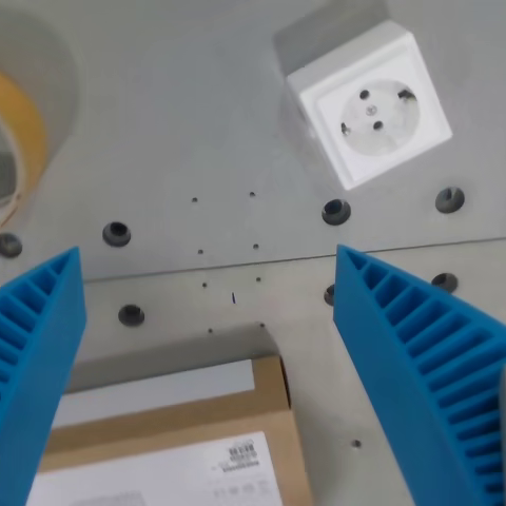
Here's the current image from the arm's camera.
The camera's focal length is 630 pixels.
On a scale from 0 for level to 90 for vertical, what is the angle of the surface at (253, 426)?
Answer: 4°
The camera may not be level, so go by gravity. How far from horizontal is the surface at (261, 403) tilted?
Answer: 88°
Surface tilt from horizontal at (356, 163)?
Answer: 3°
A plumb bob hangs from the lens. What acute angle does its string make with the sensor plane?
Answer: 64°
